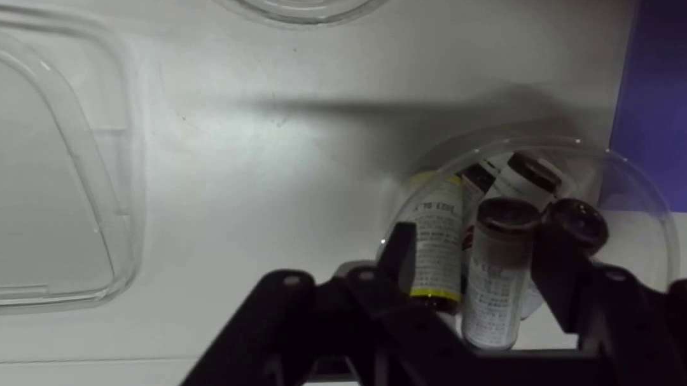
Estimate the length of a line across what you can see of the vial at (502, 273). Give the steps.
Real span ≈ 2.2 cm
Edge pixels: (468, 268), (526, 278)
Span in the image = √((526 - 468)² + (278 - 268)²) = 59 px
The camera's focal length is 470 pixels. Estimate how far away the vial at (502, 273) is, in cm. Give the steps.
Distance from the camera = focal length × real span / span in the image = 470 × 2.2 / 59 = 17.5 cm
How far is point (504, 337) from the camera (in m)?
0.19
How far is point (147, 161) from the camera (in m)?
0.23
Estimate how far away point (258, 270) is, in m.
0.25
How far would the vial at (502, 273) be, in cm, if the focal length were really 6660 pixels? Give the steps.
Distance from the camera = focal length × real span / span in the image = 6660 × 2.2 / 59 = 248.3 cm
